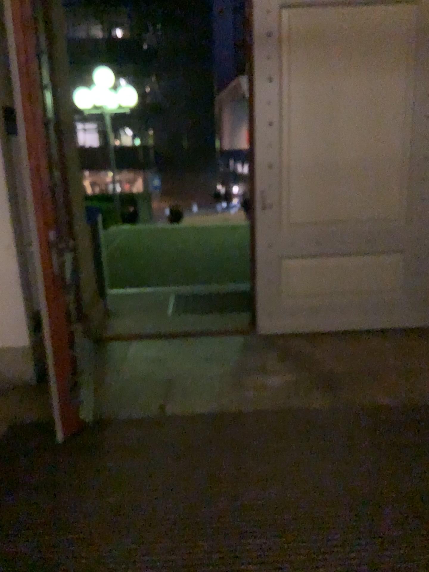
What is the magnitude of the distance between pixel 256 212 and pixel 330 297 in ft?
3.05

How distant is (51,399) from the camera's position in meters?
2.54

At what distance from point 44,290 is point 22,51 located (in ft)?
3.67

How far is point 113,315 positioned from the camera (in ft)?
15.2

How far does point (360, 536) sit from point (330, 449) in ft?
1.89

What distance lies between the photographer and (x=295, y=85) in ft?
11.8

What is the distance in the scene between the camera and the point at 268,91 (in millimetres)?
3588

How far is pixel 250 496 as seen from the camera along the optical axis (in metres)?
2.19

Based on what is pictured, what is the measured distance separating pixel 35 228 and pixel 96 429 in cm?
118

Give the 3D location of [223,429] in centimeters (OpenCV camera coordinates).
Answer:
(6, 84, 272)

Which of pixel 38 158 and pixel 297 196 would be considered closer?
pixel 38 158

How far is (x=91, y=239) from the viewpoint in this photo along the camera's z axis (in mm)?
4293

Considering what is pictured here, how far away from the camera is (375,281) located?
397cm

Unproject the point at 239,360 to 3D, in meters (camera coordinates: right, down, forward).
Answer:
(0.19, 0.60, 3.62)

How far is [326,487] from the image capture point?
2.23 metres

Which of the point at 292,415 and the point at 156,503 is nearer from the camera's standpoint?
the point at 156,503

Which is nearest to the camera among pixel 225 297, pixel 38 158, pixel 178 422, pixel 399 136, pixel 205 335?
pixel 38 158

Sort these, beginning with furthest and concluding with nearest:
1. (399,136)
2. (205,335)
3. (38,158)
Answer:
1. (205,335)
2. (399,136)
3. (38,158)

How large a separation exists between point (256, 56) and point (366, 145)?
3.46 ft

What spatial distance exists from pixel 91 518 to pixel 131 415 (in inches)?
32.4

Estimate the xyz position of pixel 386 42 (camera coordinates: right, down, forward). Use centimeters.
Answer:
(126, -172, 353)

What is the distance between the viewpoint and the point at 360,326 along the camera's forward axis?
404 cm
